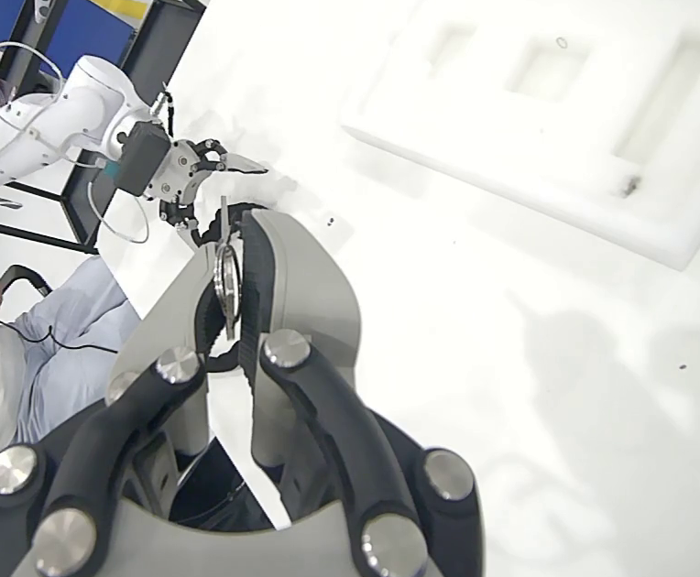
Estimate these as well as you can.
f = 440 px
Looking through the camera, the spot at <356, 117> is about 439 millimetres away.
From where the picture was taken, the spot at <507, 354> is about 385 millimetres away.
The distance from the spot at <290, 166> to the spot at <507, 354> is 317 millimetres.
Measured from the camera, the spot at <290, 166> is 531 millimetres away.
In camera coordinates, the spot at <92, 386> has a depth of 820 millimetres.
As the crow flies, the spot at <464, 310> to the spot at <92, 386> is 763 millimetres.
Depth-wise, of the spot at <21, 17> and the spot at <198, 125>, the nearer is the spot at <198, 125>.
